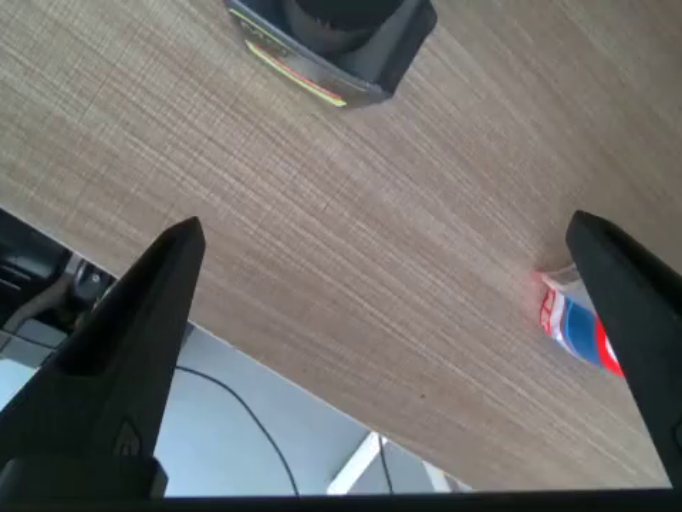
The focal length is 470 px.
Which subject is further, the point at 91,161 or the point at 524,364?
the point at 524,364

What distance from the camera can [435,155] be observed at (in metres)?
0.259

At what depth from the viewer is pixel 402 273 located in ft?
0.894

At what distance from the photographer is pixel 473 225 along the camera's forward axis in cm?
27.4

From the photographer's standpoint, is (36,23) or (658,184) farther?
(658,184)

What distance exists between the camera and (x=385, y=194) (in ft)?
0.849

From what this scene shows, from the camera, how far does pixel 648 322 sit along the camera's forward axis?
0.291 ft

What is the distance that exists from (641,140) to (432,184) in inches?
5.48

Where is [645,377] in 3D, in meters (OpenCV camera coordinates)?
(0.061, 0.024, 0.092)

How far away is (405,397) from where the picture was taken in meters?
0.298

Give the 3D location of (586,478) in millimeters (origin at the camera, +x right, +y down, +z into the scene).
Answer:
(187, 170, 353)

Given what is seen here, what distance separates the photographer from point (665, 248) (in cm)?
30.8

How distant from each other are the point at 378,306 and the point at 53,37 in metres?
0.209

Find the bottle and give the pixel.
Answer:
(334, 41)

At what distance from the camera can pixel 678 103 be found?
283 millimetres

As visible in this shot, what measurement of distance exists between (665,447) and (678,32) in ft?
0.942

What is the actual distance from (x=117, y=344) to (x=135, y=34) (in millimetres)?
188
